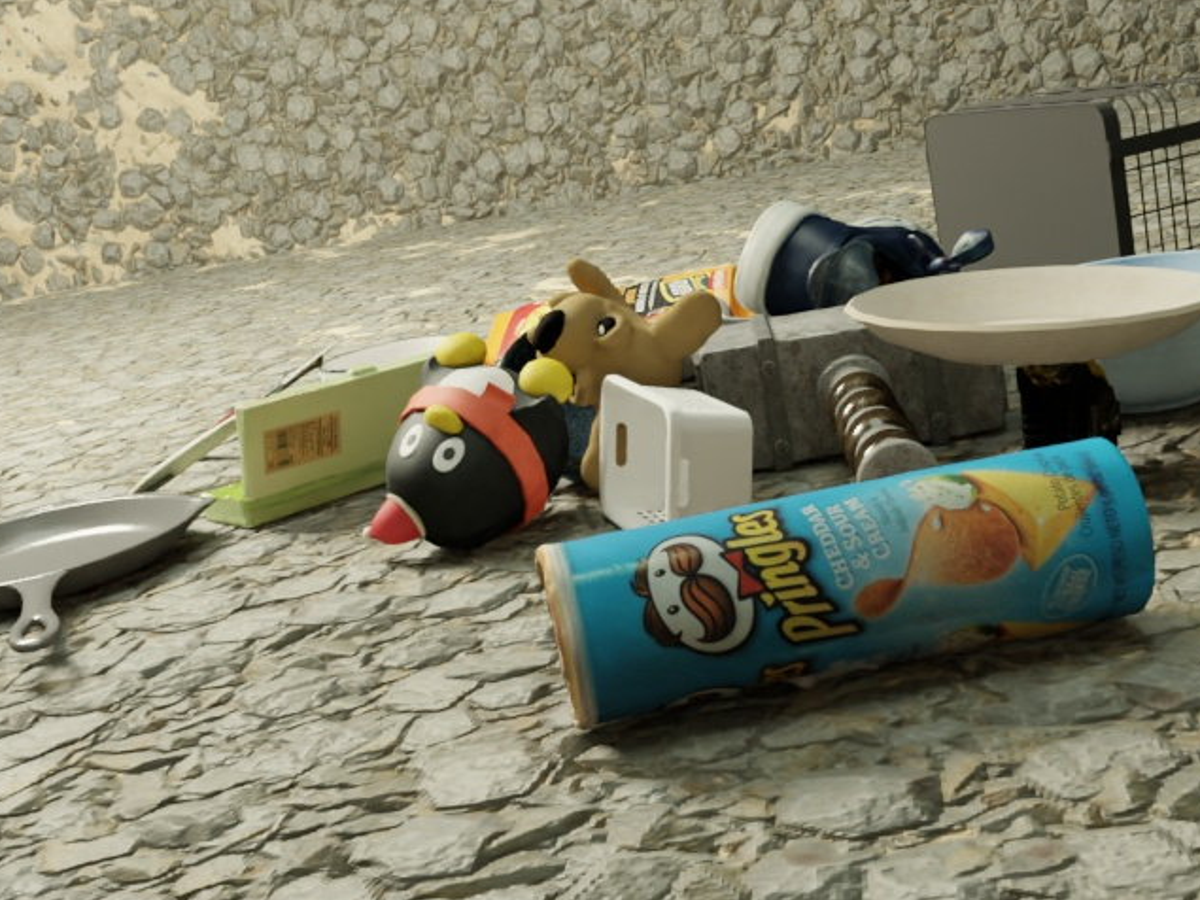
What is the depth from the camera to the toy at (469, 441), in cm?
96.7
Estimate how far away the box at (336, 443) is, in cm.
115.7
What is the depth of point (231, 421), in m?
1.276
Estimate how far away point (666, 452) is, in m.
0.897
